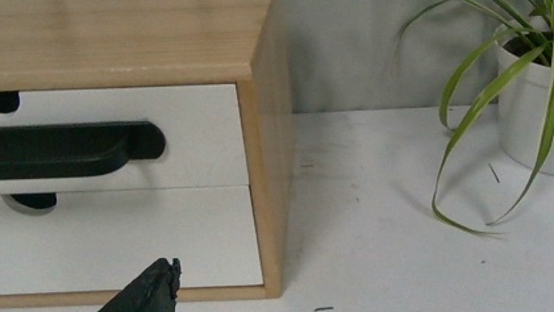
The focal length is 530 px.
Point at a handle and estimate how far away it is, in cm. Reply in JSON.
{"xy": [29, 152], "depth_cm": 33.2}
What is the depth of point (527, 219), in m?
0.519
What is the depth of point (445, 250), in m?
0.487
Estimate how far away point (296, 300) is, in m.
0.440
